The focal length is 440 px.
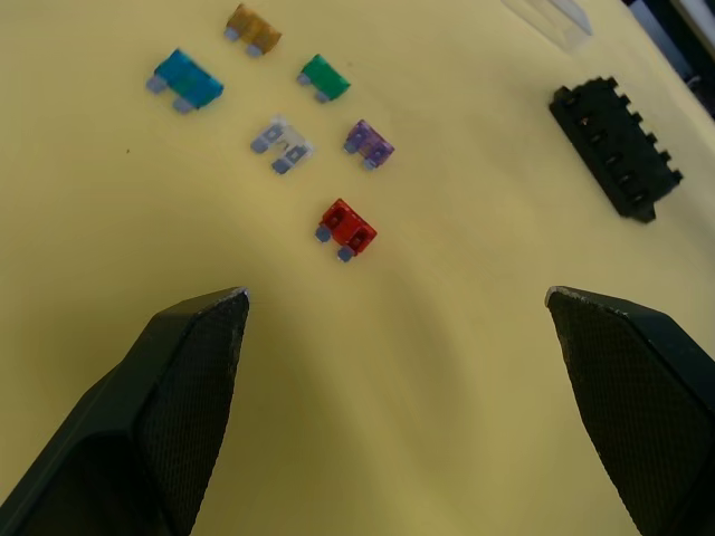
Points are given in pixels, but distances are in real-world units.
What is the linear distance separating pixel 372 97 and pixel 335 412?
0.465 ft

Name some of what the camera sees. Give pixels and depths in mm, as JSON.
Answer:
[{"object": "black ribbed rectangular fuse box", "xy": [616, 146], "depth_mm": 276}]

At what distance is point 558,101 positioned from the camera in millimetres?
292

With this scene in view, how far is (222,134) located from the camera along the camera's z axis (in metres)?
0.146

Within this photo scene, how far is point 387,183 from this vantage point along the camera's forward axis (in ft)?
0.580

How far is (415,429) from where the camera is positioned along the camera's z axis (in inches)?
5.08

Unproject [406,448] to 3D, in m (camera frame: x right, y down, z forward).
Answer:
(0.014, 0.052, 0.124)

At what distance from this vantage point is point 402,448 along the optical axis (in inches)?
4.85

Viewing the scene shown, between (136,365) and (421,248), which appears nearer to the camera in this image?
(136,365)

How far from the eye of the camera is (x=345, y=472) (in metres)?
0.111

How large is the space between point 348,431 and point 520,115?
22.7 cm

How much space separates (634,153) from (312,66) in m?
0.214

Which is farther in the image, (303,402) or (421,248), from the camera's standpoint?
(421,248)

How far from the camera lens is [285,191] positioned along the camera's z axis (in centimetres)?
14.9

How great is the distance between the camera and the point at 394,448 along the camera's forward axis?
122mm

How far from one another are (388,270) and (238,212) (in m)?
0.054

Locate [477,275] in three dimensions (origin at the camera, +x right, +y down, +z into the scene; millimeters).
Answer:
(49, 5, 177)

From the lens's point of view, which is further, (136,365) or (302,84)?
(302,84)
